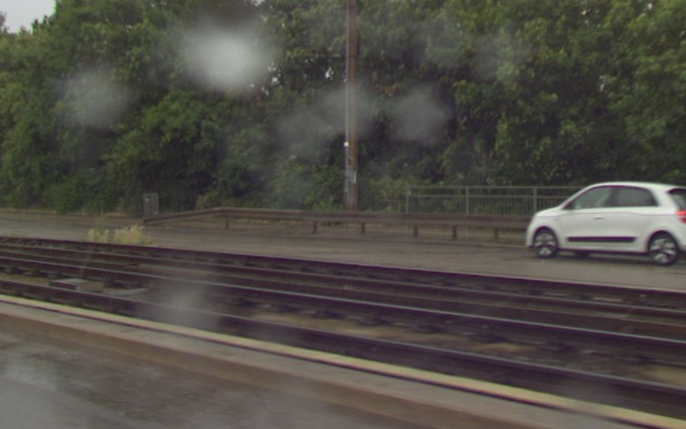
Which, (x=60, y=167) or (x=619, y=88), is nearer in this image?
(x=619, y=88)

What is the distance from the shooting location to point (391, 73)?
3121 centimetres

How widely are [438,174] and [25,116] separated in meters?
23.7

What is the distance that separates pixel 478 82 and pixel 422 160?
12.1 feet

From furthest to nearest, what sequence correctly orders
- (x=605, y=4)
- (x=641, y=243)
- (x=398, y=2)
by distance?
(x=398, y=2), (x=605, y=4), (x=641, y=243)

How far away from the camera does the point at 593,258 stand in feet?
54.8

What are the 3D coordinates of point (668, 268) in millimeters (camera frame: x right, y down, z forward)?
(5612, 903, 14919)

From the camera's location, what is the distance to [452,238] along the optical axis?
2310 cm

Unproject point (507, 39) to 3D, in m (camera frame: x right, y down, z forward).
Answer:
(5.26, -5.45, 27.51)

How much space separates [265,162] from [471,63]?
32.2ft

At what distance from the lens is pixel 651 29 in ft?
79.5

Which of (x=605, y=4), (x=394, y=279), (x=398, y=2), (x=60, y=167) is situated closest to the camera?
(x=394, y=279)

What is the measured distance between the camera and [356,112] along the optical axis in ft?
105

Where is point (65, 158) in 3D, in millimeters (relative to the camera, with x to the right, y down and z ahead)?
(-13624, -2685, 43850)

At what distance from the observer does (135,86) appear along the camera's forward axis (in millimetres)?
40944

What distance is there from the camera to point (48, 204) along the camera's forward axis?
4608 cm

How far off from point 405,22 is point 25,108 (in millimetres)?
27410

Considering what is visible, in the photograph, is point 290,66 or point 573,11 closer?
point 573,11

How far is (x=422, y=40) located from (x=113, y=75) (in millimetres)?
16855

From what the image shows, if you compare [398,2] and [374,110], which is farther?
[398,2]

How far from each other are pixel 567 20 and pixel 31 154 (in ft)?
104

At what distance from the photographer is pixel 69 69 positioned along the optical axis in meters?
42.6

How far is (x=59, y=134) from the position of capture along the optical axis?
4423 cm
